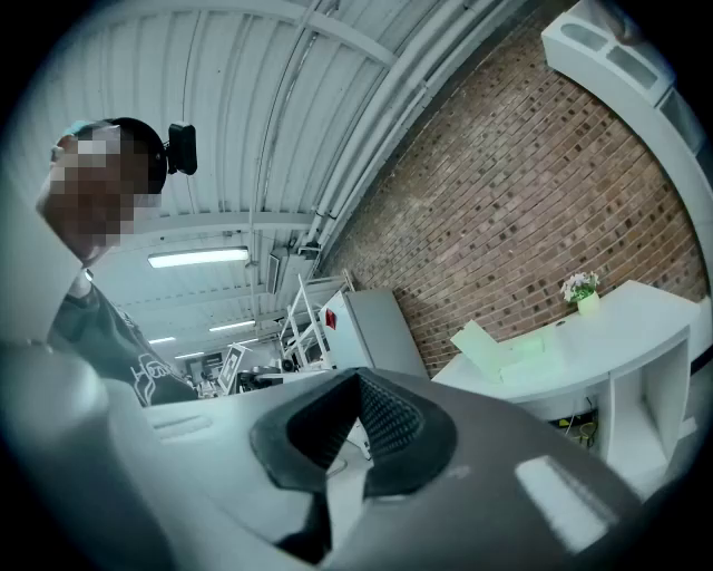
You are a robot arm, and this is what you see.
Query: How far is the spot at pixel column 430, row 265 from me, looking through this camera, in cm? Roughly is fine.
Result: 125 cm
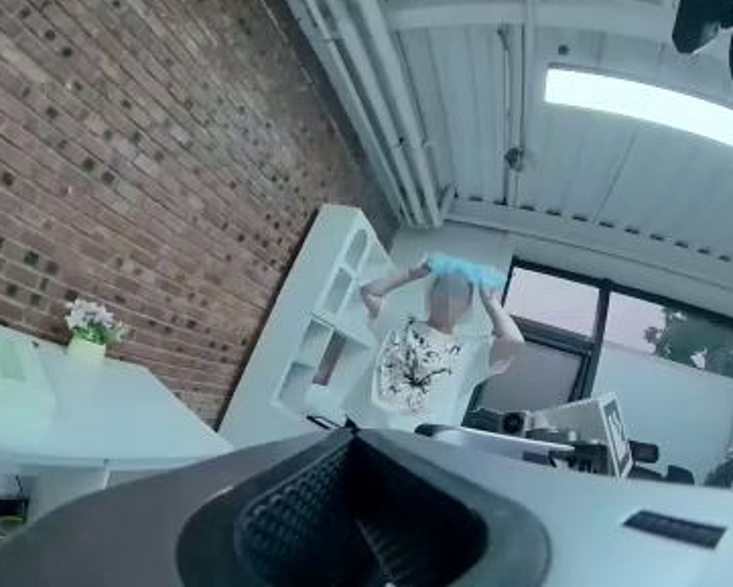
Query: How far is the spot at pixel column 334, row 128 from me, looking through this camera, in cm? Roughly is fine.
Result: 178 cm
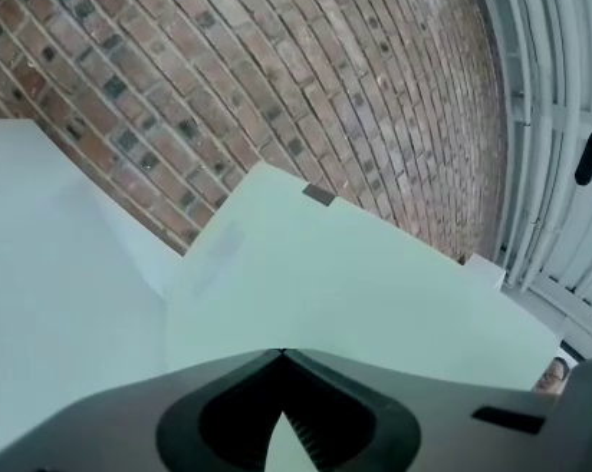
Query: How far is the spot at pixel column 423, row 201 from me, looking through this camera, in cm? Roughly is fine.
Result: 87 cm
